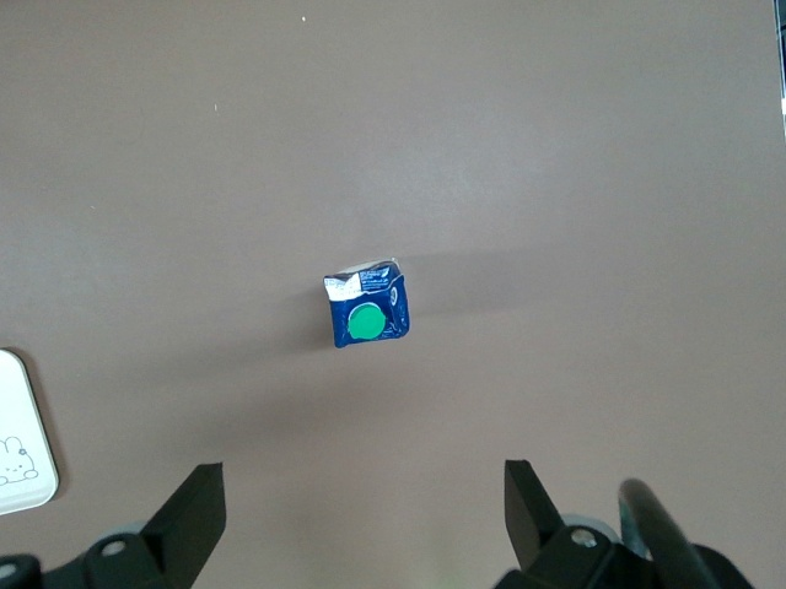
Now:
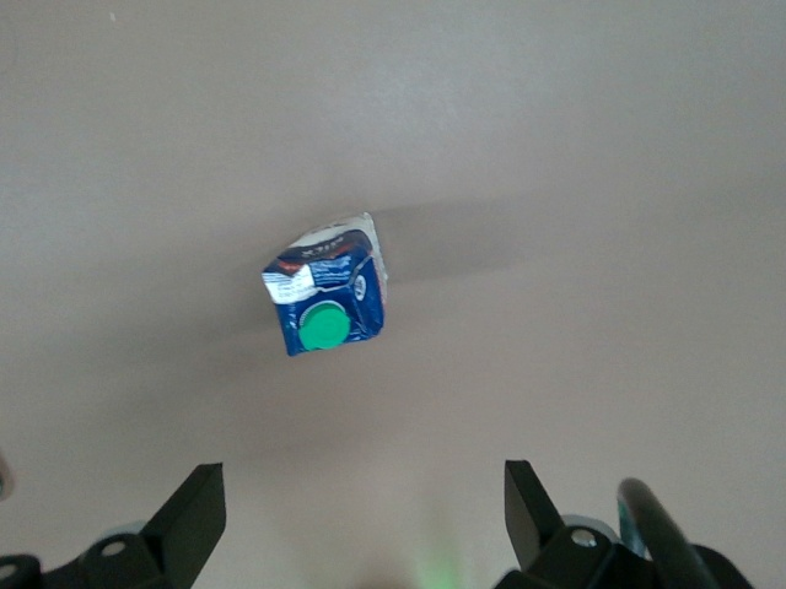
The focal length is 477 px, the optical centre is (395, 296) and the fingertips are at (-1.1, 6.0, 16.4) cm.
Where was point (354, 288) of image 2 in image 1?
[390, 295]
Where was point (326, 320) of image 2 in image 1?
[368, 316]
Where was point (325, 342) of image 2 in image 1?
[366, 334]
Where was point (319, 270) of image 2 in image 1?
[366, 278]
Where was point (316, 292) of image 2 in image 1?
[362, 294]
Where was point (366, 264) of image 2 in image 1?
[399, 279]
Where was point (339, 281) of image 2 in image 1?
[380, 286]
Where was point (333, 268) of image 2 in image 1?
[376, 276]
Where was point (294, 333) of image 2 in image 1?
[343, 323]
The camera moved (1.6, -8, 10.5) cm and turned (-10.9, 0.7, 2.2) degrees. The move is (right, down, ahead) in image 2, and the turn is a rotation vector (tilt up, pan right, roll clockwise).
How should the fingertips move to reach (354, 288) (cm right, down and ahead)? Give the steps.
In image 1: (390, 295)
Lens distortion: small
With the camera's turn undone = (390, 295) rotated by (10.9, -0.7, -2.2) degrees = (382, 203)
Shift in y = 203 − 288 = -85 px
Pixels from centre = 203 − 296 = -93 px
Depth = (focal length × move down − pixels from centre × move ahead) ÷ shift = (477 × (-8) − (-93) × 10.5) ÷ (-85) = (-3816 − (-976.5)) ÷ (-85) = -2839.5 ÷ (-85) = 33.4 cm
Right of the camera = (x − centre x) × depth ÷ focal length = (354 − 395) × 33.4 ÷ 477 = -2.9 cm
Down from the camera = (y − centre y) × depth ÷ focal length = (288 − 296) × 33.4 ÷ 477 = -0.6 cm
From the fingertips = (right, down, depth) − fingertips = (-2.9, -0.6, 33.4) − (-1.1, 6.0, 16.4) = (-1.8, -6.6, 17.0) cm
Would closing now pinch that exact spot? no
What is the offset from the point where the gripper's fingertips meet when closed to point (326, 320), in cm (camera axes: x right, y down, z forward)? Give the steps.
In image 1: (368, 316)
Lens distortion: small
With the camera's turn undone = (368, 316) rotated by (10.9, -0.7, -2.2) degrees = (361, 226)
Shift in y = 226 − 320 = -94 px
Pixels from centre = 226 − 296 = -70 px
Depth = (focal length × move down − pixels from centre × move ahead) ÷ shift = (477 × (-8) − (-70) × 10.5) ÷ (-94) = (-3816 − (-735)) ÷ (-94) = -3081 ÷ (-94) = 32.8 cm
Right of the camera = (x − centre x) × depth ÷ focal length = (326 − 395) × 32.8 ÷ 477 = -4.7 cm
Down from the camera = (y − centre y) × depth ÷ focal length = (320 − 296) × 32.8 ÷ 477 = 1.7 cm
From the fingertips = (right, down, depth) − fingertips = (-4.7, 1.7, 32.8) − (-1.1, 6.0, 16.4) = (-3.6, -4.3, 16.4) cm
Would closing now pinch that exact spot? no
